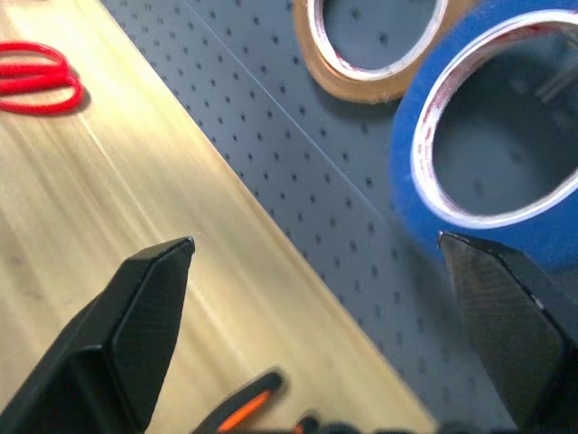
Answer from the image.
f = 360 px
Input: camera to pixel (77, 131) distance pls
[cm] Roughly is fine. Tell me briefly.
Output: Seen from the camera, pixel (77, 131) lies at a depth of 29 centimeters.
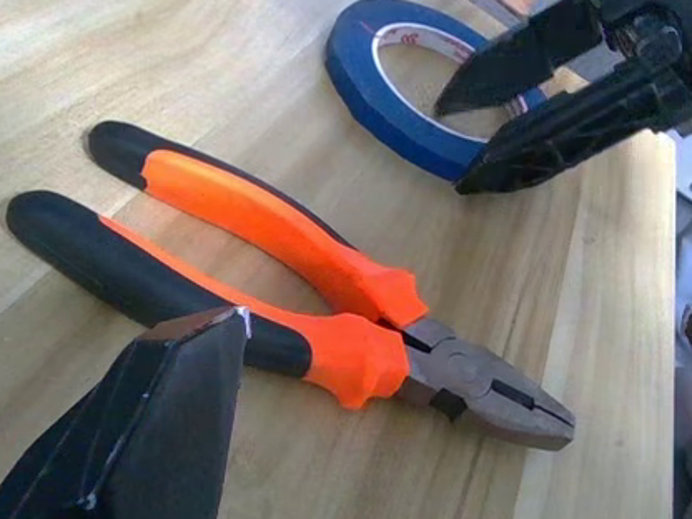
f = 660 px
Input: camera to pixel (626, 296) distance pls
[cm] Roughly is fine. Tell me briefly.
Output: Seen from the camera, pixel (626, 296) lies at a depth of 26 centimeters.
